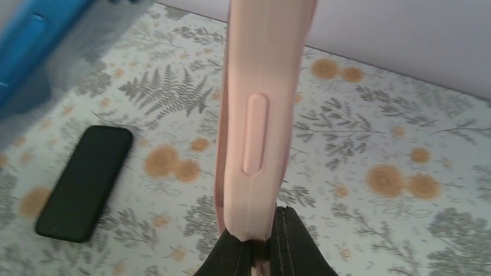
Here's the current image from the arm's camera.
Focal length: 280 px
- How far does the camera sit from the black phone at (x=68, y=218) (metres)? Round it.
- roughly 0.34 metres
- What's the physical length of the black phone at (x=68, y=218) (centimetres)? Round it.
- roughly 15 centimetres
